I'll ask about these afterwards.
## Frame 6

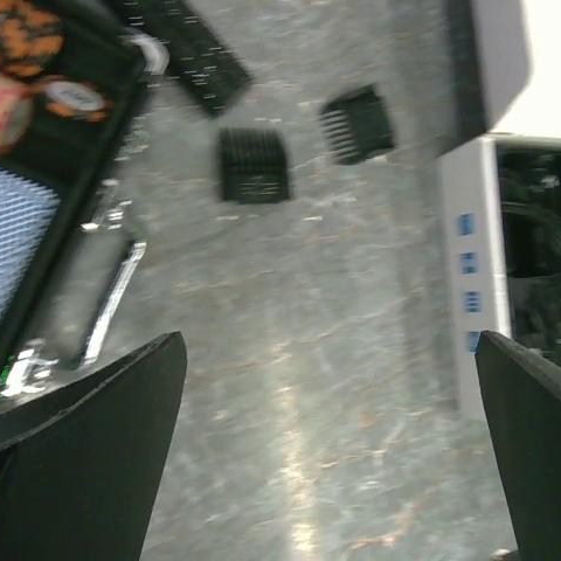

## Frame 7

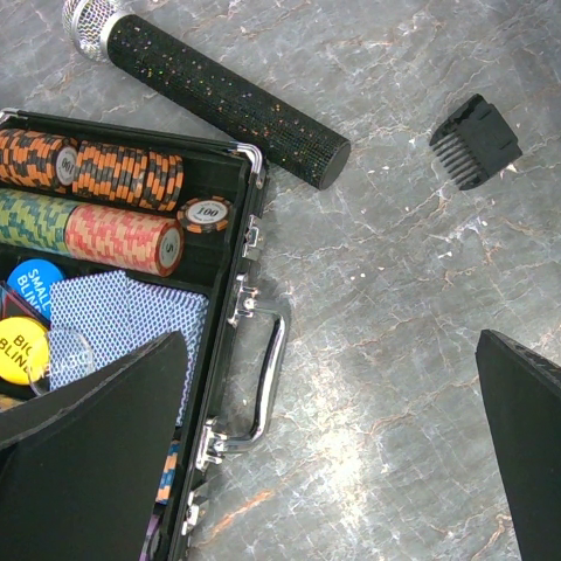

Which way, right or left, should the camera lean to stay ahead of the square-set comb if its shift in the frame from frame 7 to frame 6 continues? Left.
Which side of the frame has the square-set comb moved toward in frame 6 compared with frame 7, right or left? Left.
